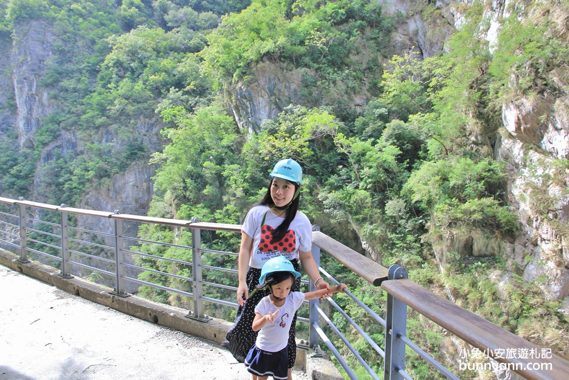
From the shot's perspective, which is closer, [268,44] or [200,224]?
[200,224]

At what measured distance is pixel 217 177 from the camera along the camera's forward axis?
17016 millimetres

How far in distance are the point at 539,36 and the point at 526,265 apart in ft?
18.6

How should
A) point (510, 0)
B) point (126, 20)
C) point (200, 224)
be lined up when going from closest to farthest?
point (200, 224)
point (510, 0)
point (126, 20)

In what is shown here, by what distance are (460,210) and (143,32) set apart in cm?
3207

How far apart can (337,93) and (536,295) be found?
11.9m

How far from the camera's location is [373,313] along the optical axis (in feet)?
5.11

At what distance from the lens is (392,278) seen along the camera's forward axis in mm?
1381

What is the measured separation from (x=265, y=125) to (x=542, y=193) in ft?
36.7

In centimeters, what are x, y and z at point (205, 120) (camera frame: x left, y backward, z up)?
(437, -1819, 385)

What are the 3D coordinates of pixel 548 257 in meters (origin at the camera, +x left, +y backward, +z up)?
(-6.12, -7.59, -1.55)

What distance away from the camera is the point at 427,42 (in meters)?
17.0

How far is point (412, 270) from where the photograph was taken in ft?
34.5

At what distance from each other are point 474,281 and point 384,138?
20.3ft

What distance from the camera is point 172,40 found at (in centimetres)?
3095

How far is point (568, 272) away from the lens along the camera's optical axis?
7258 millimetres

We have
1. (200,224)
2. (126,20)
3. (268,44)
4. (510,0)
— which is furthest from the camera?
(126,20)

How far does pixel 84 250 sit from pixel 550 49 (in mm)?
27667

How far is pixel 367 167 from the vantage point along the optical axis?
12.6m

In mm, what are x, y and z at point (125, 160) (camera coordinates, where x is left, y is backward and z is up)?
(12677, -26125, 2313)

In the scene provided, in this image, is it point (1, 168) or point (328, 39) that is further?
point (1, 168)

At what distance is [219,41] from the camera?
18.1m

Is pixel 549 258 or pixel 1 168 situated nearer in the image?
pixel 549 258
